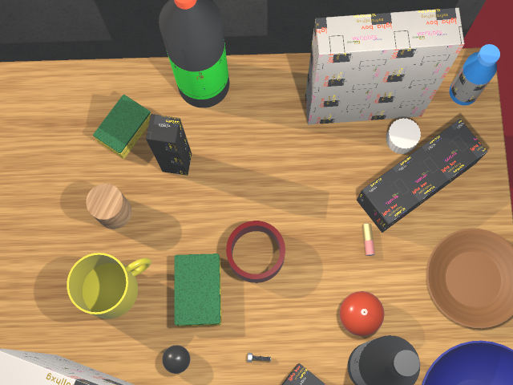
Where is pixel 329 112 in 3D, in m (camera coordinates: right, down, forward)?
(0.118, -0.128, 1.215)

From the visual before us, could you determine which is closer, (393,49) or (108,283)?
(393,49)

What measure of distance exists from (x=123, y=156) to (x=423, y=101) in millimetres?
493

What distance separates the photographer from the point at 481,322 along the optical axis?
3.825 ft

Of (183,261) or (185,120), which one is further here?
(185,120)

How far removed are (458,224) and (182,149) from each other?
1.506 feet

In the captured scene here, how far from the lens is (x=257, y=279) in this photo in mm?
1163

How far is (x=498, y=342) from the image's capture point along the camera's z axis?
117.7cm

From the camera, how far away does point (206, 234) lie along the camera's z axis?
1.22m

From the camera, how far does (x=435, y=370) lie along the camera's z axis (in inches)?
44.87

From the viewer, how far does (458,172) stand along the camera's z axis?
1.17m

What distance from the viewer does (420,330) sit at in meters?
1.18

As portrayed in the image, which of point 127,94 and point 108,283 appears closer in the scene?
point 108,283

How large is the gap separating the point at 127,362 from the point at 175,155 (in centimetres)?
33.2

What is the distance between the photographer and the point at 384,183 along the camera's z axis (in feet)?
3.84

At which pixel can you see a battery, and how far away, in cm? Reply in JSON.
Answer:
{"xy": [368, 240], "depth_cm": 120.4}

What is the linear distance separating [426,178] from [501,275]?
7.85 inches

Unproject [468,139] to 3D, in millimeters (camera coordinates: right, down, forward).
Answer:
(331, -82, 1184)
